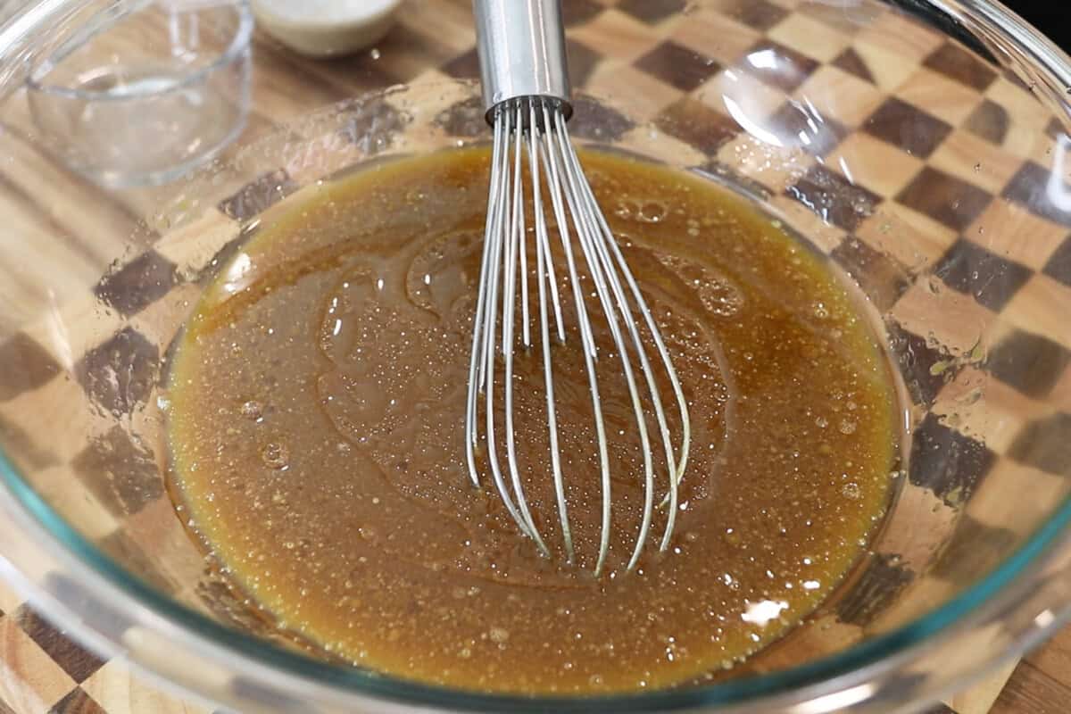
When you look at this photo, can you tell me which of the two, the whisk wire at pixel (603, 290) or pixel (741, 211), is positioned farther away from the camera that took it?
pixel (741, 211)
Estimate the distance that separates the whisk wire at pixel (603, 290) and pixel (940, 413). Roughly is fine.
9 cm
Depth estimate for the liquid batter in bowl at pixel (389, 438), please. Roughly is fine.
40 cm
What's the camera's distance to pixel (702, 339)? Roughly is fine.
43 cm
